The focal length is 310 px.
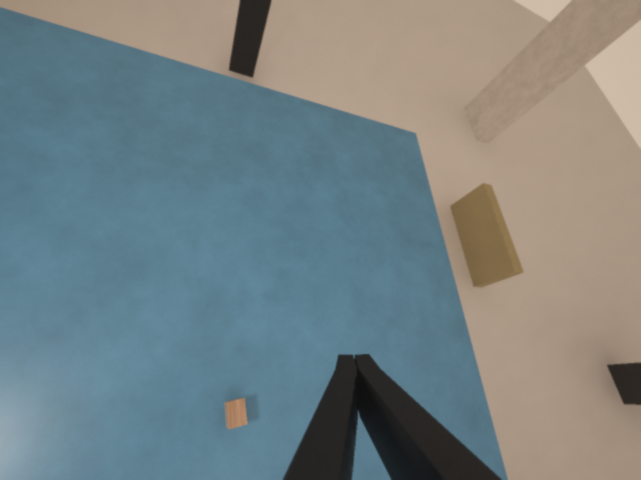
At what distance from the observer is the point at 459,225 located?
159.8 centimetres

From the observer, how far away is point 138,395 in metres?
0.285

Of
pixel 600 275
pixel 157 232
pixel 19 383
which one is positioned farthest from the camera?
pixel 600 275

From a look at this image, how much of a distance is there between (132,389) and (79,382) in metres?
0.043

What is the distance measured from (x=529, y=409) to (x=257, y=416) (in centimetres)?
146.5

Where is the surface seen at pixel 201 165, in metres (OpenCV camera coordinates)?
(-0.160, -0.101, 0.415)

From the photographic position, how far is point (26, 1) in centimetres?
118.3

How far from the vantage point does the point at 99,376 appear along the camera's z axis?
280 millimetres

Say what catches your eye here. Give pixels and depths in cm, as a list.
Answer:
- block [235,413]: 29.3 cm

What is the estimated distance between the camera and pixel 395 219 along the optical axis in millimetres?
516

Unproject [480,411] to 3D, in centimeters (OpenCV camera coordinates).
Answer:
(21.9, 23.6, 42.2)

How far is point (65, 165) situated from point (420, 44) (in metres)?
2.720

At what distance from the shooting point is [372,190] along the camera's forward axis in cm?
52.4

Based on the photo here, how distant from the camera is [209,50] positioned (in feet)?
4.790

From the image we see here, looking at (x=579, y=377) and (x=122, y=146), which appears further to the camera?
(x=579, y=377)

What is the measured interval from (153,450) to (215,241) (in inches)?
8.41

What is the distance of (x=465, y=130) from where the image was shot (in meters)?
2.096

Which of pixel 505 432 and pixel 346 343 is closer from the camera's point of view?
pixel 346 343
